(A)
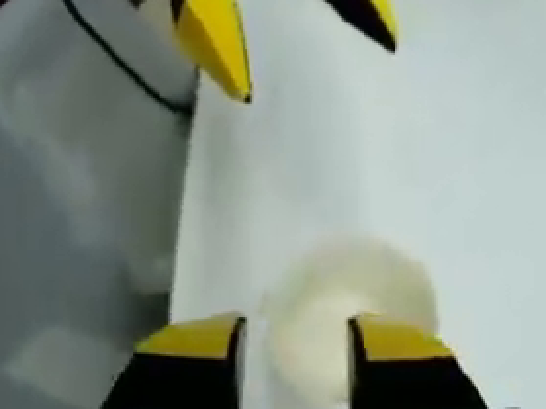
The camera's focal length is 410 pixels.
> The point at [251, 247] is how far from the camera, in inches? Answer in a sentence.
It's roughly 11.4 in from the lens.
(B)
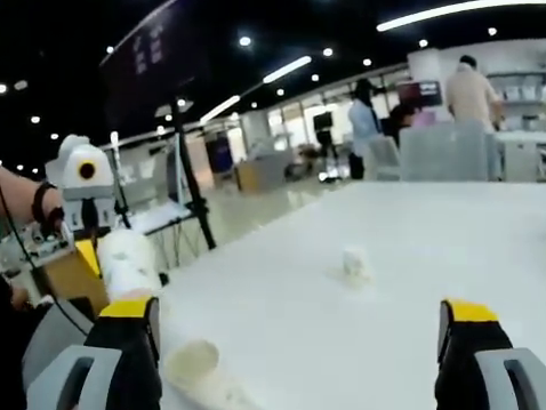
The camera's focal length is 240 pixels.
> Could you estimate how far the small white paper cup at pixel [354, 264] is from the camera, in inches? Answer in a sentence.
I'd say 15.5 in.
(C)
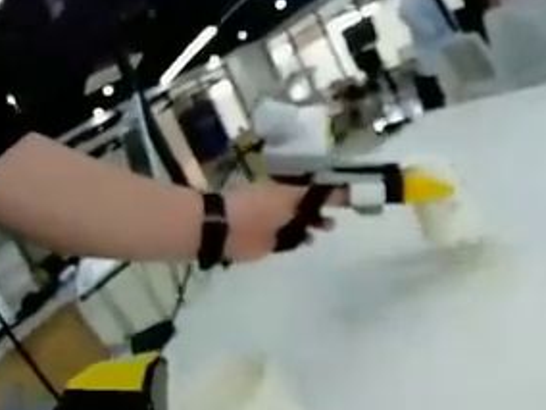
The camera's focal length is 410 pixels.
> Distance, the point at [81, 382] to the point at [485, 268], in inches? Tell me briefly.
Roughly 16.0 in in a straight line.
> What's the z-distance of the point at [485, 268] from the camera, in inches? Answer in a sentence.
The camera is 15.3 in from the point at [485, 268].
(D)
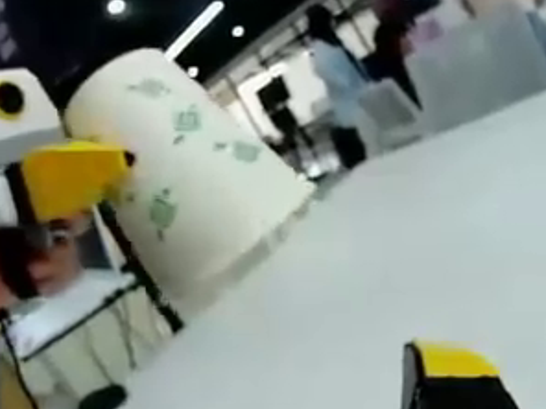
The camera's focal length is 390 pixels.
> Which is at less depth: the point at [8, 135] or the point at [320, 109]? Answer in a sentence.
That's the point at [8, 135].
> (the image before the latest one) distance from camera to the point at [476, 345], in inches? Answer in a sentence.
That's 12.0 in.
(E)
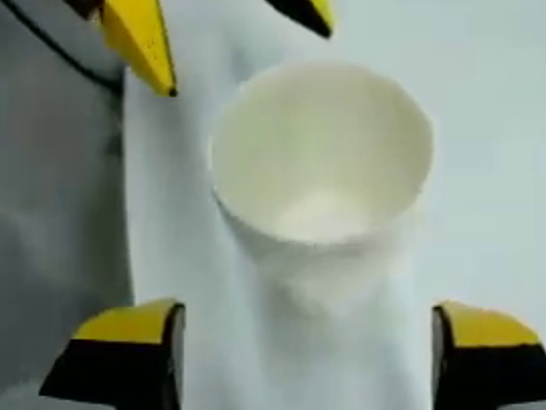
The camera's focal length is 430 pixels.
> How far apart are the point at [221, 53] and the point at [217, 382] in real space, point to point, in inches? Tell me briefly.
Estimated: 9.5 in.
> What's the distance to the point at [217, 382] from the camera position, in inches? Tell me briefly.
Around 7.8 in.
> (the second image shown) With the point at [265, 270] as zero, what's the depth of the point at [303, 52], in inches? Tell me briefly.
132.2 in more distance.
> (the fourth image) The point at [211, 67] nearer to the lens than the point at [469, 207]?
No.
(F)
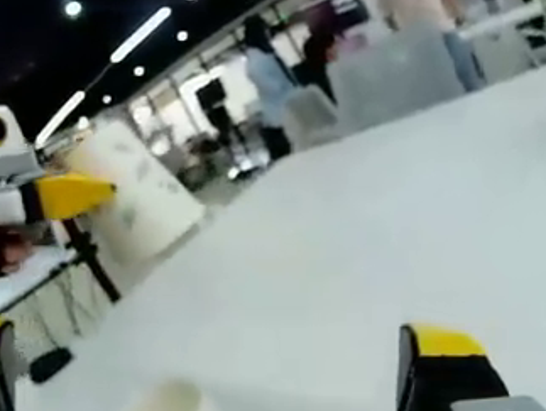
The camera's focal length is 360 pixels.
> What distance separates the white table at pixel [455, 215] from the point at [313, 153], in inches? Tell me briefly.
approx 31.9 in
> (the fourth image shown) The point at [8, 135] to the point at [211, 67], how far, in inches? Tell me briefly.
About 221.1 in apart.
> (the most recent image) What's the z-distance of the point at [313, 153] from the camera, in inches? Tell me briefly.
49.1 in from the camera.
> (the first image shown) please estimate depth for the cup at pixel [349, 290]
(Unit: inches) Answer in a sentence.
The depth is 7.1 in.
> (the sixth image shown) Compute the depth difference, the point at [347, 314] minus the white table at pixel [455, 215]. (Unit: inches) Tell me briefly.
Looks like -2.7 in.
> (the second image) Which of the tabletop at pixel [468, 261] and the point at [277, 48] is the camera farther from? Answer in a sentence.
The more distant is the point at [277, 48].
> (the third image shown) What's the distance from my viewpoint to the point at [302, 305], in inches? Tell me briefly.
Approximately 21.5 in.
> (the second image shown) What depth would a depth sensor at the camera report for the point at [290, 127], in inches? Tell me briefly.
Somewhere near 205.6 in.
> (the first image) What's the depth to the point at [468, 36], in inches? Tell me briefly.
About 14.8 in.
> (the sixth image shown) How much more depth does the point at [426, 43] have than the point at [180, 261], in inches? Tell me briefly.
About 6.5 in.
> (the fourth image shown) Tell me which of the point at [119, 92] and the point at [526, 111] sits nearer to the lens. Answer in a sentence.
The point at [119, 92] is closest.
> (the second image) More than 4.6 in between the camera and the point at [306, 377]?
Yes.
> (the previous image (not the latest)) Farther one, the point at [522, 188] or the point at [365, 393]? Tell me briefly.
The point at [522, 188], I'd say.
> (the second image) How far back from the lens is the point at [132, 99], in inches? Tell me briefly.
Depth: 28.2 in.
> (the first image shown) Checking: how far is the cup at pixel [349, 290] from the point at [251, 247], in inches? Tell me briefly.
Somewhere around 4.7 in.
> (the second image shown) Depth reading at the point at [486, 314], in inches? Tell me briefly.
Approximately 2.4 in.
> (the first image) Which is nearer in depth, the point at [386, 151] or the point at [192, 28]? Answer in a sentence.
That's the point at [192, 28].
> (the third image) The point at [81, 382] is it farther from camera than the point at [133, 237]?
No.
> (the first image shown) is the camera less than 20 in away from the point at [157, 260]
Yes.
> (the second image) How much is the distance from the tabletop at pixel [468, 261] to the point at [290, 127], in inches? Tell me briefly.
204.8 in or so.
